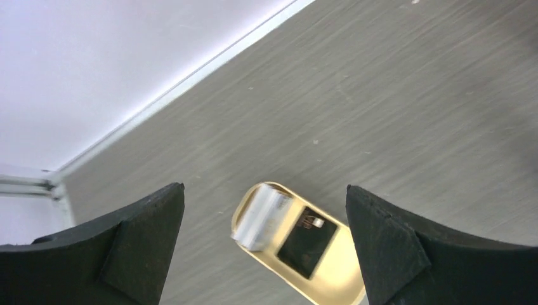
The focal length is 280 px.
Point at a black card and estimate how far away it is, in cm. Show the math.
Position in the image: (301, 251)
Edge pixels: (290, 232), (323, 252)
Span in the image = √((323 − 290)² + (252 − 232)²) = 39 px
Actual span ≈ 5.3 cm
Distance from the camera = focal length × actual span / span in the image = 280 × 5.3 / 39 = 38.1 cm
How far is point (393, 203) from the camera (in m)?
0.368
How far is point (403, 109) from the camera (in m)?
0.386
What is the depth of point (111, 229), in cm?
8.2
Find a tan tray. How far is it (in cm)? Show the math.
Position in the image: (333, 287)
Edge pixels: (287, 281), (329, 215)
Span in the image = √((329 − 287)² + (281 − 215)²) = 78 px
Actual span ≈ 10.6 cm
Distance from the camera = focal length × actual span / span in the image = 280 × 10.6 / 78 = 38.1 cm
